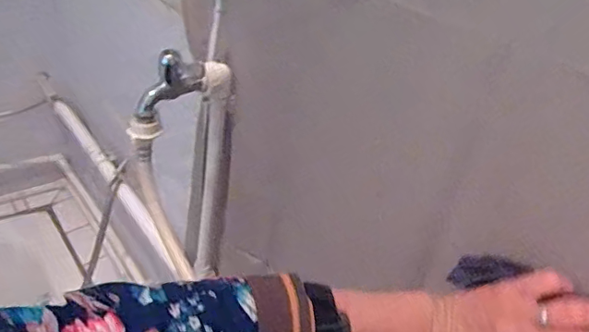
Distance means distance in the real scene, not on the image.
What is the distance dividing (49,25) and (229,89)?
25.18 inches

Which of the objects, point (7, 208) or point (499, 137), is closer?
point (499, 137)

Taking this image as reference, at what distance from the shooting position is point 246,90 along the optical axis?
0.671m

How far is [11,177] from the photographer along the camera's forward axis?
141.6 centimetres

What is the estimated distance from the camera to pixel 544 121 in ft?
1.263

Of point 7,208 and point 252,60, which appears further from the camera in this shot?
point 7,208

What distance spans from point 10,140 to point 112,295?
1.193 metres

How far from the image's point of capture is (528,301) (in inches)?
14.44

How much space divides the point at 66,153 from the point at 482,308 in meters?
1.284

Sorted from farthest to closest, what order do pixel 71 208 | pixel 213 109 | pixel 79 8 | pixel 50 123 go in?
pixel 71 208 > pixel 50 123 > pixel 79 8 > pixel 213 109

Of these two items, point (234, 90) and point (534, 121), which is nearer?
point (534, 121)

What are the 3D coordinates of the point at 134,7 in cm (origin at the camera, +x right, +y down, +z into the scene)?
(-29.3, -28.8, 95.7)

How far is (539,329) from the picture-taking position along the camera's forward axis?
351 millimetres

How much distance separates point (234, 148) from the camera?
0.722m

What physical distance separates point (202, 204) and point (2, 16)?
2.258 feet

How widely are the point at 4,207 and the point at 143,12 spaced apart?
0.815m

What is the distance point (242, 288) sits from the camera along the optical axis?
14.40 inches

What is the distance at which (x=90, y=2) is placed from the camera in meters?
0.989

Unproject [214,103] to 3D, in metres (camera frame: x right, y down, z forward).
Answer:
(-0.107, -0.084, 0.700)

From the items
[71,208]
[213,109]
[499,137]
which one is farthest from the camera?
[71,208]

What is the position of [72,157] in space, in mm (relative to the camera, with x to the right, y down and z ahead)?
(-606, -23, 1431)

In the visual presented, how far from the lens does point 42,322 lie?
0.277m

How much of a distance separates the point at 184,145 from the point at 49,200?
657 mm
